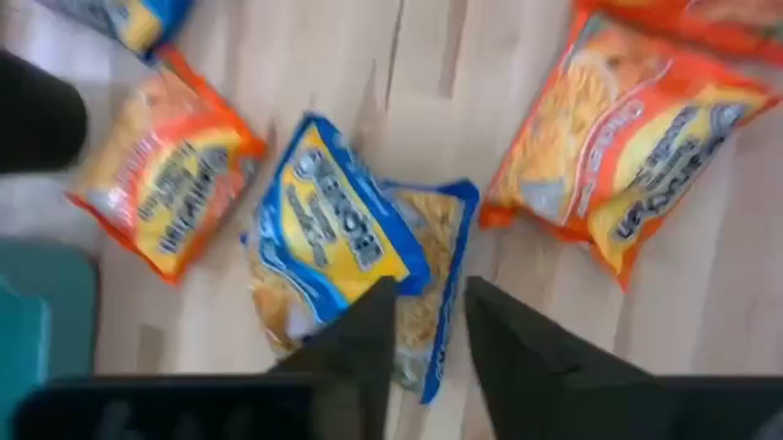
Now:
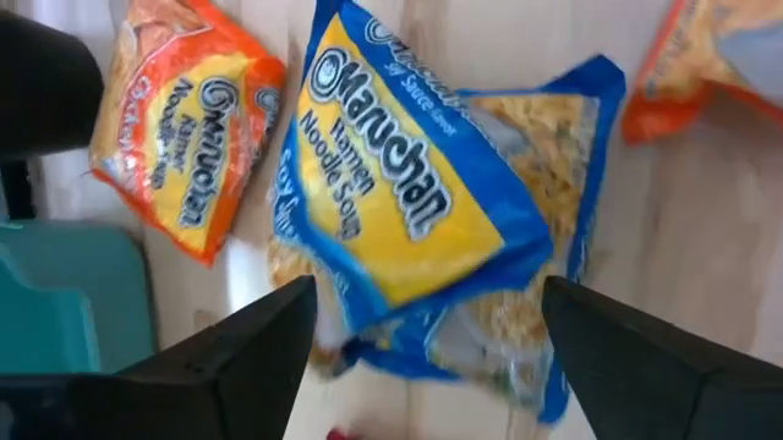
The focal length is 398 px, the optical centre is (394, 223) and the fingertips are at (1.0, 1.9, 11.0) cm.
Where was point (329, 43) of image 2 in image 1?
[309, 144]
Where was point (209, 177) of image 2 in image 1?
[191, 216]
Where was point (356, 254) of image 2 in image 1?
[327, 276]
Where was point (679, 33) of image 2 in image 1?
[505, 173]
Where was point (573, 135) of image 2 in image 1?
[450, 220]
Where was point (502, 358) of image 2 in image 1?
[400, 355]
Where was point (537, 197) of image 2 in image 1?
[428, 252]
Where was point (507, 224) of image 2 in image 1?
[411, 264]
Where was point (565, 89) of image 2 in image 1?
[448, 193]
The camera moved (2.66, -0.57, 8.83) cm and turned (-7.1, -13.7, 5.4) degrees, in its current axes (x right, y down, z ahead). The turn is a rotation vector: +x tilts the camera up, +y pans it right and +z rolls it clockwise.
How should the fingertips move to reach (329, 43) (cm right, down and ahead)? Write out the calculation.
Same point in image 1: (309, 144)
Lens distortion: small
Without the rotation = (309, 144) rotated by (7.1, 13.7, -5.4) degrees = (395, 98)
Shift in x = 395 - 329 = 66 px
Pixels from centre = 395 - 394 = 1 px
Depth = (focal length * move right - pixels from centre * move ahead) / shift = (398 * 2.66 - 1 * 8.83) / 66 = (1058.68 - 8.83) / 66 = 1049.85 / 66 = 15.9 cm
Right of the camera = (x - centre x) * depth / focal length = (329 - 394) * 15.9 / 398 = -2.6 cm
Down from the camera = (y - centre y) * depth / focal length = (43 - 223) * 15.9 / 398 = -7.2 cm
From the fingertips = (right, down, depth) - fingertips = (-2.6, -7.2, 15.9) - (1.0, 1.9, 11.0) = (-3.6, -9.1, 4.9) cm
Would closing now pinch that exact spot? no
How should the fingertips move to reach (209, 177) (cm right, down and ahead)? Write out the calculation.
Same point in image 1: (191, 216)
Lens distortion: small
Without the rotation = (191, 216) rotated by (7.1, 13.7, -5.4) degrees = (297, 182)
Shift in x = 297 - 209 = 88 px
Pixels from centre = 297 - 394 = -97 px
Depth = (focal length * move right - pixels from centre * move ahead) / shift = (398 * 2.66 - (-97) * 8.83) / 88 = (1058.68 - (-856.51)) / 88 = 1915.19 / 88 = 21.8 cm
Right of the camera = (x - centre x) * depth / focal length = (209 - 394) * 21.8 / 398 = -10.1 cm
Down from the camera = (y - centre y) * depth / focal length = (177 - 223) * 21.8 / 398 = -2.5 cm
From the fingertips = (right, down, depth) - fingertips = (-10.1, -2.5, 21.8) - (1.0, 1.9, 11.0) = (-11.1, -4.4, 10.8) cm
Would closing now pinch that exact spot? no
